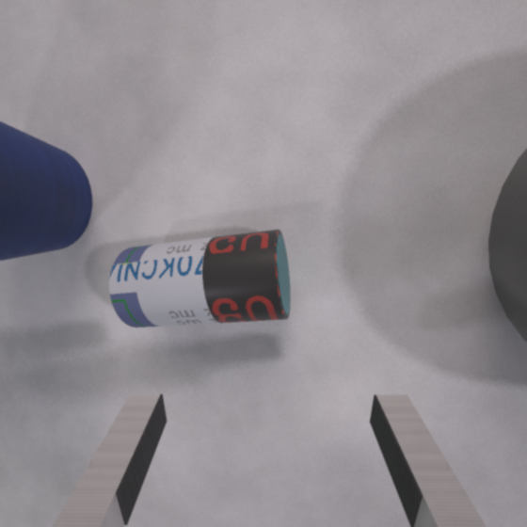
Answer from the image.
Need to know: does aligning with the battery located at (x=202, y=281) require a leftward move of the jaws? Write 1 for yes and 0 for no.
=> 1
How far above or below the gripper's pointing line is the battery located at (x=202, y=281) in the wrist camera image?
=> up by 3.0 cm
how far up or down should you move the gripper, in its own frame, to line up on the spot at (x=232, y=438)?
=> down by 5.5 cm
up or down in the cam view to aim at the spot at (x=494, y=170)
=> up
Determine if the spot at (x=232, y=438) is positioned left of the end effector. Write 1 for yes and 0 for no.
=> 1
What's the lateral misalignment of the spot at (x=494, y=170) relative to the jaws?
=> right by 8.1 cm
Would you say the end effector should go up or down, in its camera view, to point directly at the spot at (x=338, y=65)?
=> up
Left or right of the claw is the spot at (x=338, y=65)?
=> right
